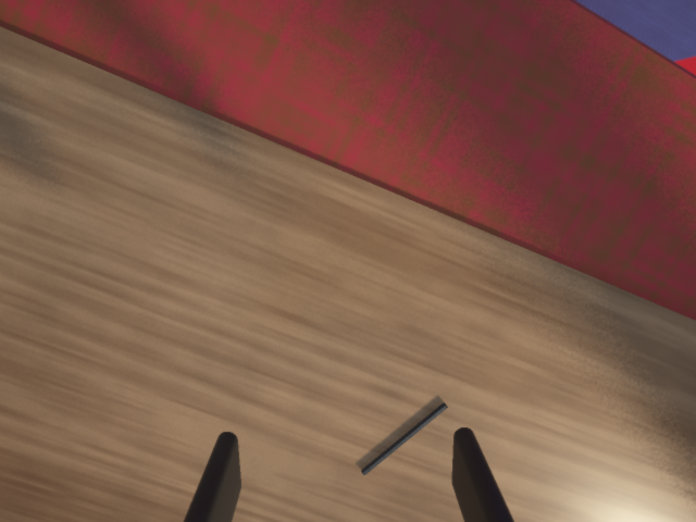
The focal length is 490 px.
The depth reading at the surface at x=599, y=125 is 195 mm.
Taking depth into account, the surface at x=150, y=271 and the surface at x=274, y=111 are 81 mm apart.
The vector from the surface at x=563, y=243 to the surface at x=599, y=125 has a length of 48 mm.
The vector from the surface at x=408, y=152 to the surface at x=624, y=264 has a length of 105 mm.
